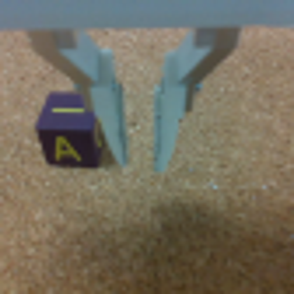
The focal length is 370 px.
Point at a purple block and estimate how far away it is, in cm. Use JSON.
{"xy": [68, 134], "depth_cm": 22.5}
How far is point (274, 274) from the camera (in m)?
0.199
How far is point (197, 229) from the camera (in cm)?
21.7
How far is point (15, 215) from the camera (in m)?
0.223
